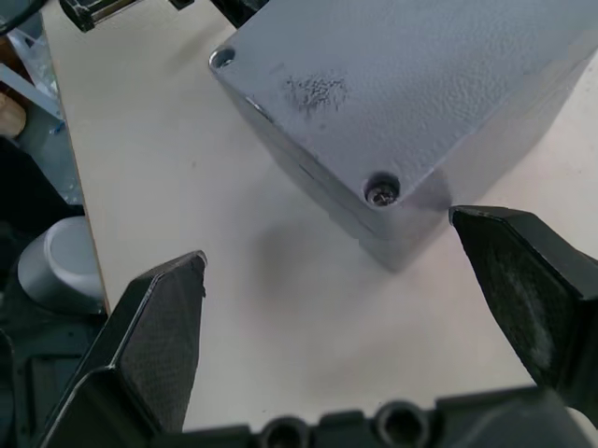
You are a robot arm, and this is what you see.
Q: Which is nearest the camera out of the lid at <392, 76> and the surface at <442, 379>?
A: lid at <392, 76>
